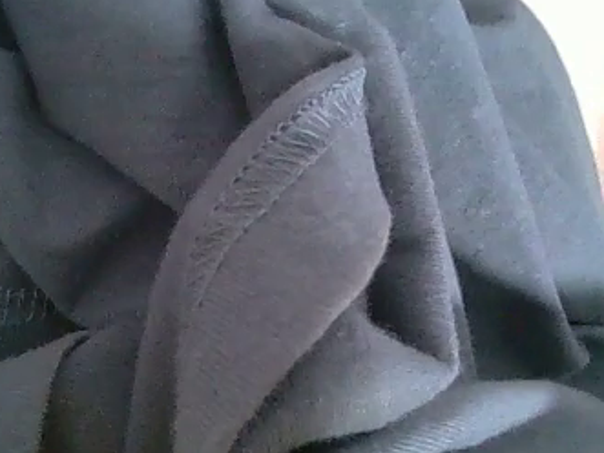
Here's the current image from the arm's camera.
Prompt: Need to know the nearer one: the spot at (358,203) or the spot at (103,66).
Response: the spot at (358,203)

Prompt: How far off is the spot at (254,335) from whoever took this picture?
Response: 3.0 inches

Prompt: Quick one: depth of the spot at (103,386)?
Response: 3.8 inches

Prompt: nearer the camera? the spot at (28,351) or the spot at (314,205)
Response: the spot at (314,205)

